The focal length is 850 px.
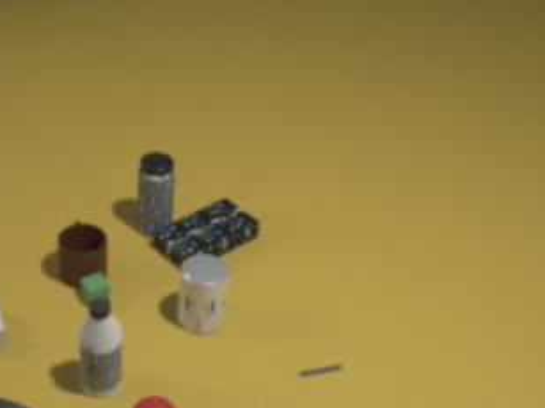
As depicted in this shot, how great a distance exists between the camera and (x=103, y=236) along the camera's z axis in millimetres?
1394

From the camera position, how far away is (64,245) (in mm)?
1403

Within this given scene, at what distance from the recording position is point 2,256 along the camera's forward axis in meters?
1.43

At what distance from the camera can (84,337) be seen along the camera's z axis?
114.3 cm

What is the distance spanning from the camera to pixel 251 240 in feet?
5.06

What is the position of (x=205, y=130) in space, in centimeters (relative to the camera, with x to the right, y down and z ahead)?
(-14.6, -15.9, 183.3)

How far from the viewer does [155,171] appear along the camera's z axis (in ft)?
4.69

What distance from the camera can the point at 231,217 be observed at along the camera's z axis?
60.35 inches

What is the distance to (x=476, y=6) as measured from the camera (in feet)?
8.30

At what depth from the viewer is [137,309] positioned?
1.36 metres

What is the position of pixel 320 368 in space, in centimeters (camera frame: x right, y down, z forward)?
(7.3, 25.2, 130.2)
